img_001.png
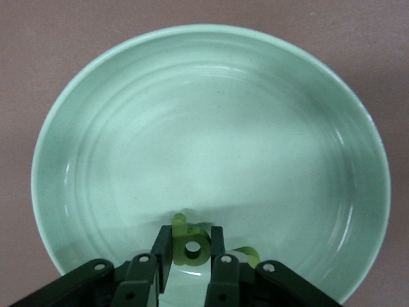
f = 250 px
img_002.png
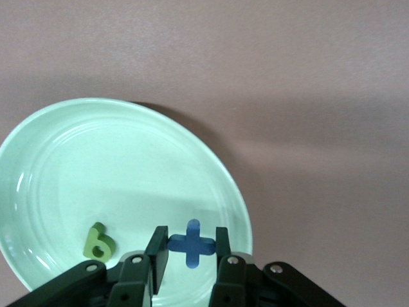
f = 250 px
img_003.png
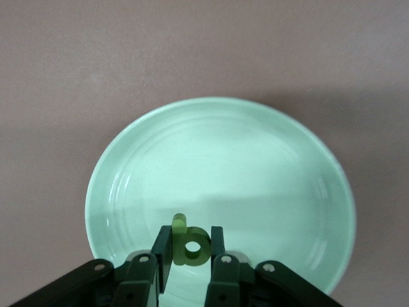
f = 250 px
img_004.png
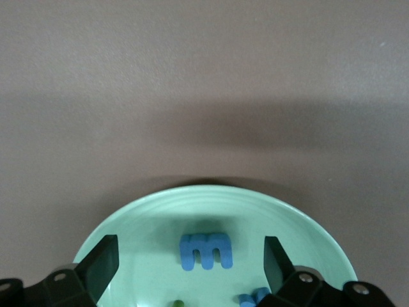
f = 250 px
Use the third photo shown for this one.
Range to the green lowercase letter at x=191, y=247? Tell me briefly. About 16.9 centimeters.
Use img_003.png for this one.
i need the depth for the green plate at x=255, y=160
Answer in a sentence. It's 19.1 centimeters away.
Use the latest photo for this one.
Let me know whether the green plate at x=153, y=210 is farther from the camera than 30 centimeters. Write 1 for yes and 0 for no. 0
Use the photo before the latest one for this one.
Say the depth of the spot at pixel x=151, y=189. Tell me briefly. 20.5 centimeters or so.
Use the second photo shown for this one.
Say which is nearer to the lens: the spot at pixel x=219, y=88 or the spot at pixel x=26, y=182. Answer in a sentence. The spot at pixel x=219, y=88 is the nearer one.
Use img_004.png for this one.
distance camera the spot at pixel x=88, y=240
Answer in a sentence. It's 15.5 centimeters away.
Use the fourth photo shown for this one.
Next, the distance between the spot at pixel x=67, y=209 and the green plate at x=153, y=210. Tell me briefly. Approximately 6.7 centimeters.
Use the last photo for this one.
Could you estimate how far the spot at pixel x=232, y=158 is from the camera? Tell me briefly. Somewhere near 16.7 centimeters.
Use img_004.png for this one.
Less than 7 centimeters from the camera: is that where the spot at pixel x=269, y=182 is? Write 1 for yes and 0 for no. 0
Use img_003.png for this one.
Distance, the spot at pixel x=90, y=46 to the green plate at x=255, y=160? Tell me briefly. About 15.2 centimeters apart.
